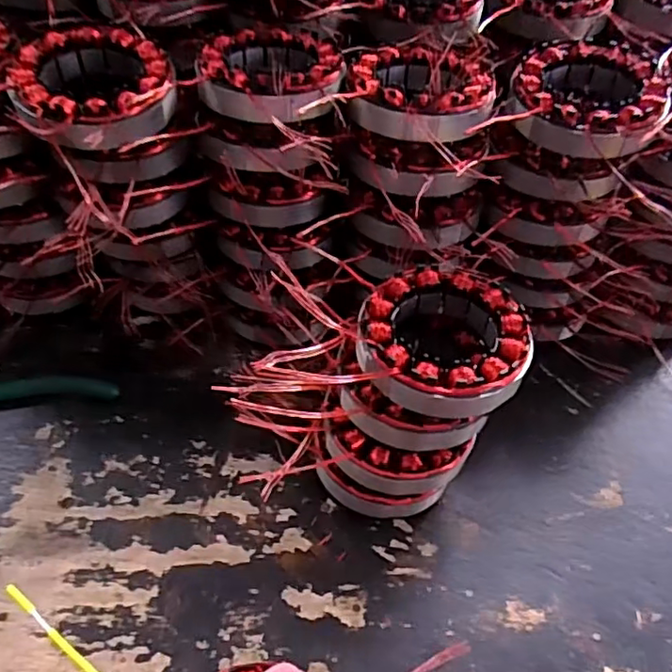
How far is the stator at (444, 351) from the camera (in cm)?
30.7
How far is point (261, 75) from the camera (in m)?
0.34
